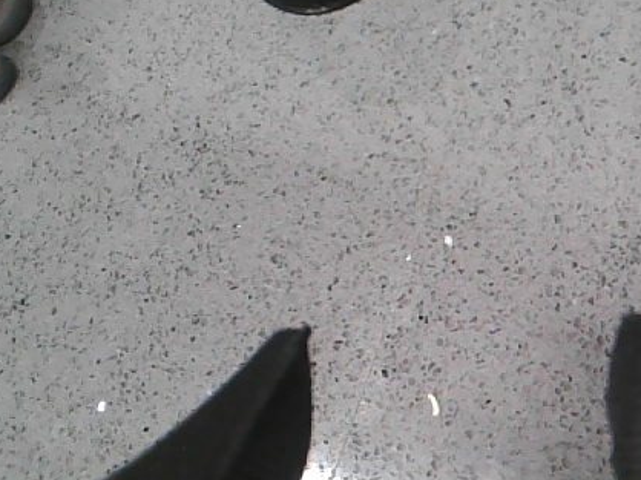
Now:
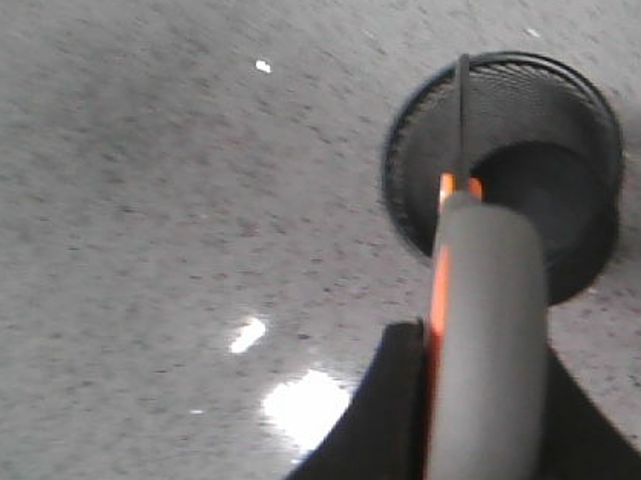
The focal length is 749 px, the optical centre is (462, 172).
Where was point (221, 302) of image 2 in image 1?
[42, 119]
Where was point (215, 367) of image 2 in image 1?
[48, 175]
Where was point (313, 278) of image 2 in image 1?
[129, 63]
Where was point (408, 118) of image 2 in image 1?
out of view
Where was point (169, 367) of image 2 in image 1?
[1, 194]
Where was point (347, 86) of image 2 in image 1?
out of view
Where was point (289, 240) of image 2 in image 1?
[97, 41]
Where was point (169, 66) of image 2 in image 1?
out of view
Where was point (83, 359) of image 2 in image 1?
out of view
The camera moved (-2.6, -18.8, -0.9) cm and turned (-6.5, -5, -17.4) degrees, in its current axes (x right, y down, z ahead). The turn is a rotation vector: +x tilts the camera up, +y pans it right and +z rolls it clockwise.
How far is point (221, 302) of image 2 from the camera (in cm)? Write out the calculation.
Match in image 1: (42, 119)
Lens distortion: small
With the camera's turn undone = (42, 119) rotated by (6.5, 5, 17.4) degrees = (161, -74)
Shift in y = -74 - 302 = -376 px
Pixels from centre = -74 - 172 = -246 px
Depth = (focal length * move down - pixels from centre * move ahead) / shift = (749 * (-18.8) - (-246) * (-0.9)) / (-376) = (-14081.2 - 221.4) / (-376) = -14302.6 / (-376) = 38.0 cm
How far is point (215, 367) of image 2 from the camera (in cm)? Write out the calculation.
Match in image 1: (48, 175)
Lens distortion: small
With the camera's turn undone = (48, 175) rotated by (6.5, 5, 17.4) degrees = (153, -19)
Shift in y = -19 - 367 = -386 px
Pixels from centre = -19 - 172 = -191 px
Depth = (focal length * move down - pixels from centre * move ahead) / shift = (749 * (-18.8) - (-191) * (-0.9)) / (-386) = (-14081.2 - 171.9) / (-386) = -14253.1 / (-386) = 36.9 cm
